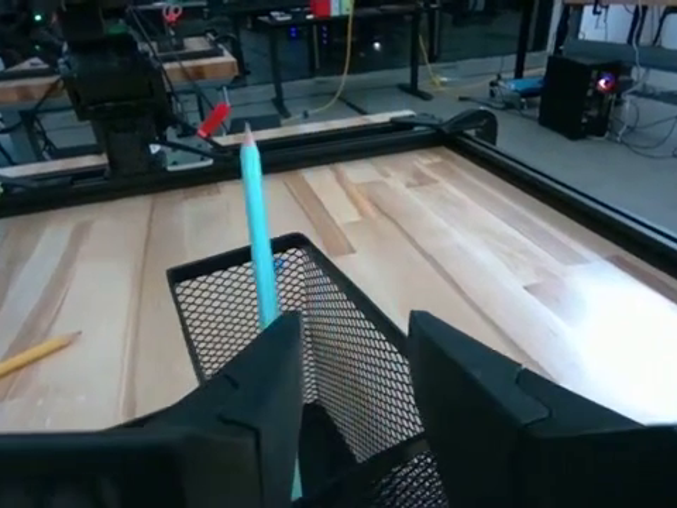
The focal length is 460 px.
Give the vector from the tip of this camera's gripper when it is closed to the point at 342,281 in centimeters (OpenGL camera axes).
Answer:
(-0.6, 0.8, -4.5)

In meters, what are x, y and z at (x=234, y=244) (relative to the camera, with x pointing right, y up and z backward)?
(-0.087, 0.008, -0.382)

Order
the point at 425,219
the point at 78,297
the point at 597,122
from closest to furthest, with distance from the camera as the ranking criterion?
the point at 78,297
the point at 425,219
the point at 597,122

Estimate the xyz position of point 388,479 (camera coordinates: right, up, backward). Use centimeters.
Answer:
(1.0, -4.7, -9.6)

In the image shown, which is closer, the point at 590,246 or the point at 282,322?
the point at 282,322

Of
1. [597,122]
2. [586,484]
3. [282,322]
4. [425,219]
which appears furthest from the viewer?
[597,122]

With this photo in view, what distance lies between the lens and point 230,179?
0.509 metres

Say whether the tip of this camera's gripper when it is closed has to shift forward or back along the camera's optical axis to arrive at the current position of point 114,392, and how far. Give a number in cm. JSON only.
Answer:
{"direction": "forward", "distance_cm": 13.6}

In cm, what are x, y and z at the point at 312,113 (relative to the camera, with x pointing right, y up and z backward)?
(-22.2, 117.9, -384.0)

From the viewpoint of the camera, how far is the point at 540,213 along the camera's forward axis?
40.3 centimetres

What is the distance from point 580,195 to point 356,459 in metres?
0.319

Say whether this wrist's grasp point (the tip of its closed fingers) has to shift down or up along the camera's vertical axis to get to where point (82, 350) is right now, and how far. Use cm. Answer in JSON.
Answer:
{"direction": "down", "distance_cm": 4.2}

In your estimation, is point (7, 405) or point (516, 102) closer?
point (7, 405)

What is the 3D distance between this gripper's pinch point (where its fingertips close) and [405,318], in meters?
0.185

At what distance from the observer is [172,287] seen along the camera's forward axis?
0.157 metres

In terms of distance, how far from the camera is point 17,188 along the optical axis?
0.461 metres

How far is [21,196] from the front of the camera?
0.458 m

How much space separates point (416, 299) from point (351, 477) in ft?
0.727

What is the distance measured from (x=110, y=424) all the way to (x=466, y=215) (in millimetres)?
314

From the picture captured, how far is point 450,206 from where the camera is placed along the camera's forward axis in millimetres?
423

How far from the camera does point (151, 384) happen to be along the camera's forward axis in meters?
0.250

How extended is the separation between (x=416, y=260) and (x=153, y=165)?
313 mm

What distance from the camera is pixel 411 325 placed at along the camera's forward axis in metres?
0.106

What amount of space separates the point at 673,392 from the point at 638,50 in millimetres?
3531

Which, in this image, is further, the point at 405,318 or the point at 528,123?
the point at 528,123

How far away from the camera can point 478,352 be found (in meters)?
0.083

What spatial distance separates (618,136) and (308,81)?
8.948 feet
